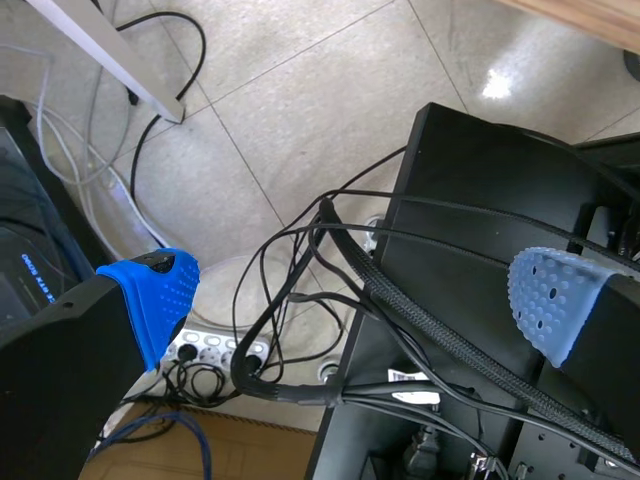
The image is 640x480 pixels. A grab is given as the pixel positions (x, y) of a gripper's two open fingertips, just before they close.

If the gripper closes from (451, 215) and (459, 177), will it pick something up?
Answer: No

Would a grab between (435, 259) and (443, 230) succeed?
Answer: Yes

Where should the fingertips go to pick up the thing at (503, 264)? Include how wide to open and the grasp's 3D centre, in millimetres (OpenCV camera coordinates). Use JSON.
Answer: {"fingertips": [[424, 258], [435, 223]], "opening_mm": 26, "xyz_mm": [77, -5, 283]}

